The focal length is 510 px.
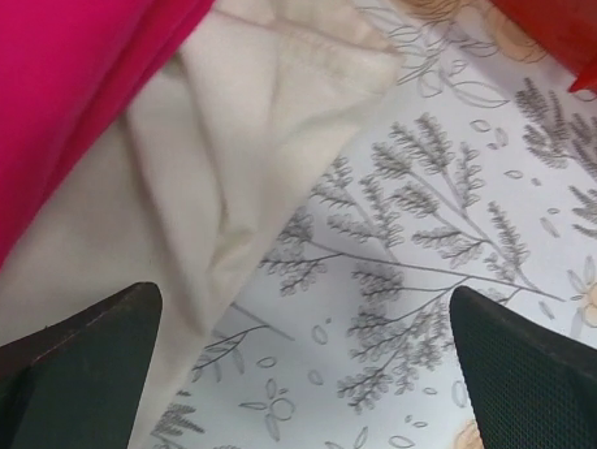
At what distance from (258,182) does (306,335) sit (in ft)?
0.188

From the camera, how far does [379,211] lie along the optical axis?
0.591 ft

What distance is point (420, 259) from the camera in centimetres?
18.1

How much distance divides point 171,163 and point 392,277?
3.34 inches

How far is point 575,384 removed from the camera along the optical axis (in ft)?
0.262

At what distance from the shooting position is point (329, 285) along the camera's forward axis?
17.9cm

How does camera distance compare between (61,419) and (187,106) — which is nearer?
(61,419)

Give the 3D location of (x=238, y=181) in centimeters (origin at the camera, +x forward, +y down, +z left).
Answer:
(15.6, -1.3, 1.8)

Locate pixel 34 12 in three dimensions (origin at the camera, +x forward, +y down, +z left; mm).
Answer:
(127, -53, 65)

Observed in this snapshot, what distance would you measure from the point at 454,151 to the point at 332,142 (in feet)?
0.152

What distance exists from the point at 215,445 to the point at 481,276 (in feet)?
0.369

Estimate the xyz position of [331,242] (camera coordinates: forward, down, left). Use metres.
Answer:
(0.179, 0.006, -0.011)

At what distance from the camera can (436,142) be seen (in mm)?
181

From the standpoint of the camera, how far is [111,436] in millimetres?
116

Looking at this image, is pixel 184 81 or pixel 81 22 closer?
pixel 81 22

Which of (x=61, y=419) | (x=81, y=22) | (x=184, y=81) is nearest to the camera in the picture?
(x=61, y=419)

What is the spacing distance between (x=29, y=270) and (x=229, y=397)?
0.078 meters

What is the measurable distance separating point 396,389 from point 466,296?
2.41 inches

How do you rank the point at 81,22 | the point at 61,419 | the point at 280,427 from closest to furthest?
the point at 61,419 < the point at 81,22 < the point at 280,427

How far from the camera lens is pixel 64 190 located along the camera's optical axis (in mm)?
162

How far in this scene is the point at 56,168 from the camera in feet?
0.460

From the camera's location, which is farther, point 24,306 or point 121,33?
point 24,306

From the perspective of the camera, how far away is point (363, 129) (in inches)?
7.06
